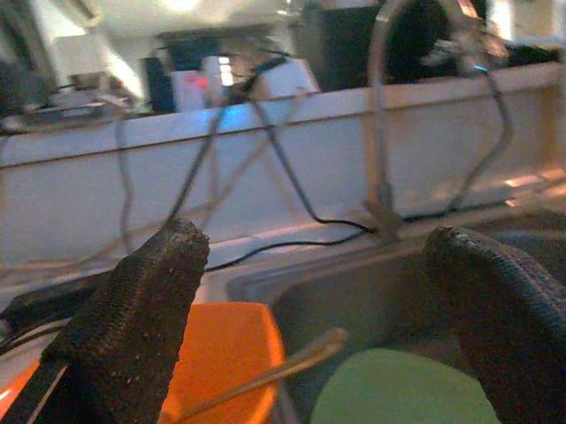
Could you check which is nearer to the camera, the spot at pixel column 124, row 306 or the metal spoon at column 276, row 375?
a: the spot at pixel column 124, row 306
b: the metal spoon at column 276, row 375
-> a
Q: distance between the metal spoon at column 276, row 375 and the spot at pixel column 50, row 288?
a: 33.5 inches
b: 16.8 inches
-> b
Depth of the spot at pixel column 465, row 301 from the viewer?
a: 3.2 inches
b: 5.3 inches
-> a
